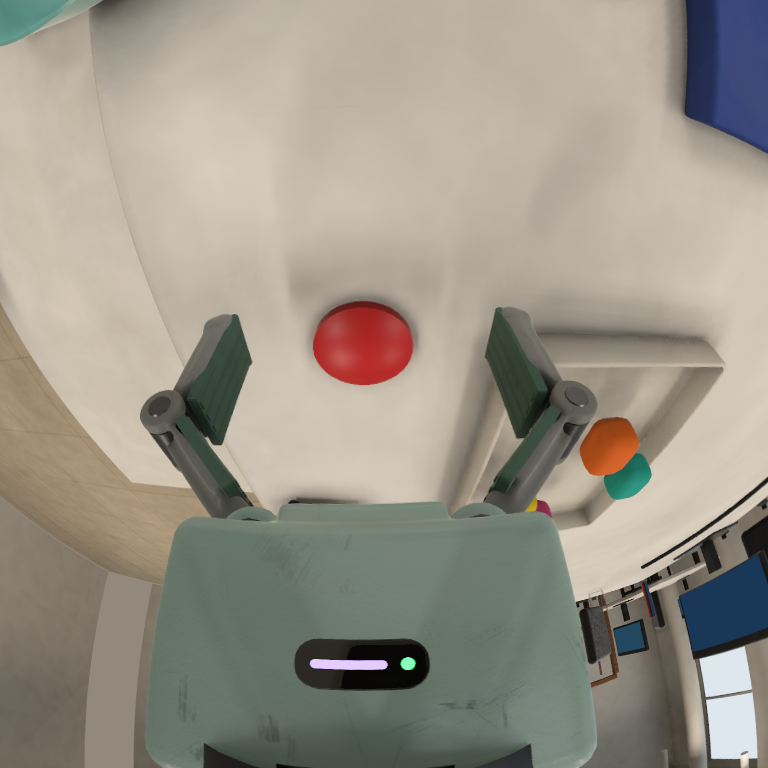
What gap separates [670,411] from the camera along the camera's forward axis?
23.1cm

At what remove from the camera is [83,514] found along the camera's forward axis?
2397 millimetres

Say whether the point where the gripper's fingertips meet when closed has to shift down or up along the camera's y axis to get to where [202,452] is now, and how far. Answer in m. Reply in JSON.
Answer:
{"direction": "down", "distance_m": 0.037}

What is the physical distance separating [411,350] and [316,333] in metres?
0.049

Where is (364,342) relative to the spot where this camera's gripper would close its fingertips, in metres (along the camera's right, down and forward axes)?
(-0.003, 0.000, 0.038)

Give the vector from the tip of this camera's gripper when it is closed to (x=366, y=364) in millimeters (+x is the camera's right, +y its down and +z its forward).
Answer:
(-2, 10, 48)

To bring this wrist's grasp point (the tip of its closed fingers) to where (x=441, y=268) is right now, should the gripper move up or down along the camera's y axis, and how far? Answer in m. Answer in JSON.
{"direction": "up", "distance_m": 0.034}

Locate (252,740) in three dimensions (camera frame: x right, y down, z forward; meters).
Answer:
(-0.018, 0.050, 0.029)

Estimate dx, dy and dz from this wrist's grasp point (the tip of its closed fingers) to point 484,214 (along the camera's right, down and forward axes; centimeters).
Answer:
(5.0, -5.3, 0.3)

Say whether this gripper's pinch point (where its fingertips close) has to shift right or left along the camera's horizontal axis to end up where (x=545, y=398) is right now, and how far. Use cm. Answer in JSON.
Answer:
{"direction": "right", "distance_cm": 5.8}

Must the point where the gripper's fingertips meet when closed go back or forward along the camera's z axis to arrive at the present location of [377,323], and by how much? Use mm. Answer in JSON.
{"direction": "forward", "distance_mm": 33}

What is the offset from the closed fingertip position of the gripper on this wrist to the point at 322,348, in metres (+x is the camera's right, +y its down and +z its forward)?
(-0.025, 0.002, 0.043)

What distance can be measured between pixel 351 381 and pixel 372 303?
0.048m

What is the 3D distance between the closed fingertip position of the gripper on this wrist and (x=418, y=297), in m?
0.046

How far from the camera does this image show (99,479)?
1.834m

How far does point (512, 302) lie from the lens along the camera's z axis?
171 mm

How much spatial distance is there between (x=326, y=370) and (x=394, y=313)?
5.0cm

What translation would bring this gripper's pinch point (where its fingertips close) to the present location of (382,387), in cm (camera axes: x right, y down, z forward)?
(0.6, 2.2, 7.7)

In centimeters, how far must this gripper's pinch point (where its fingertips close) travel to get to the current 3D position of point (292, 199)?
6.5

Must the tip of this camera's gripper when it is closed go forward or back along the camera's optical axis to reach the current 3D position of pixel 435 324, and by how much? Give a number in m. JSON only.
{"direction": "forward", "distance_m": 0.045}
